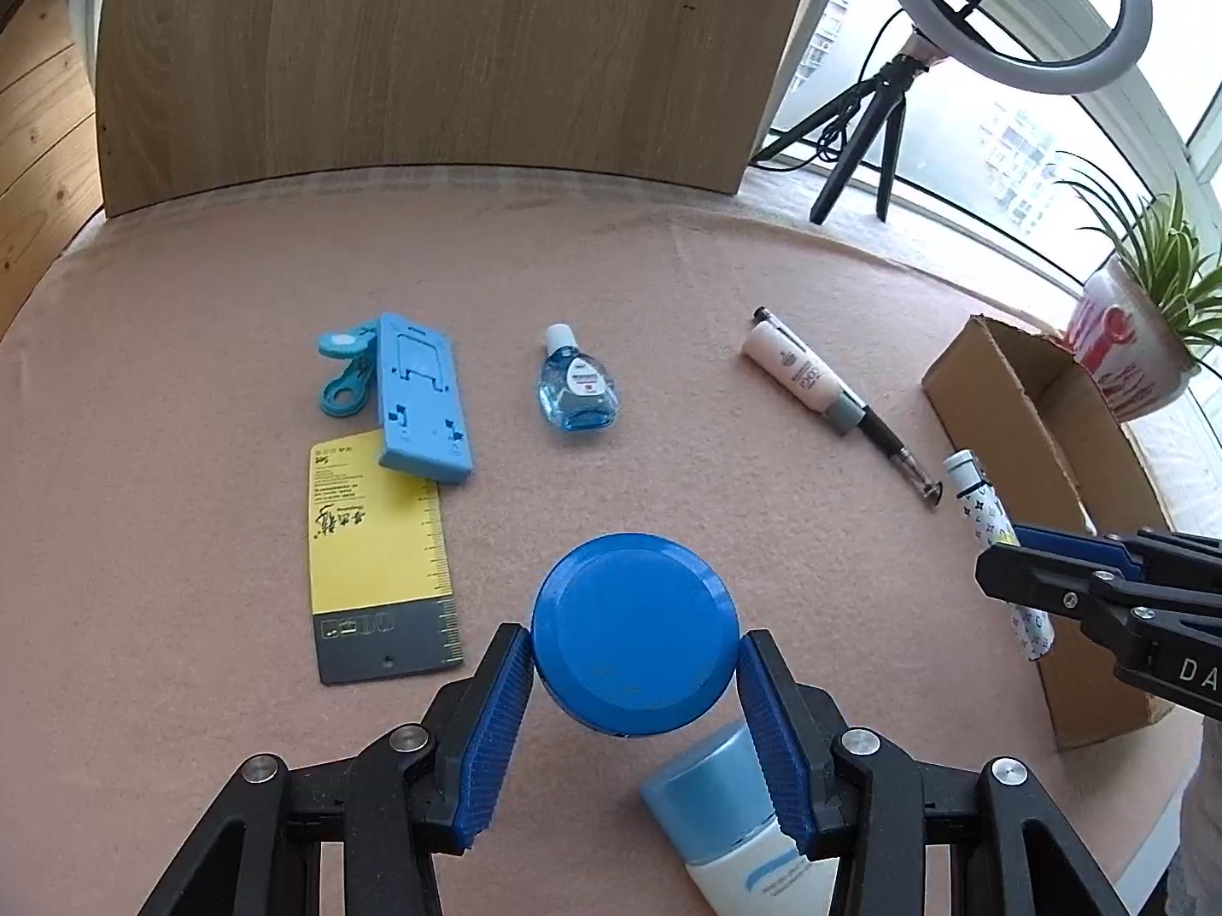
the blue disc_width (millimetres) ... 45
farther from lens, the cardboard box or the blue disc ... cardboard box
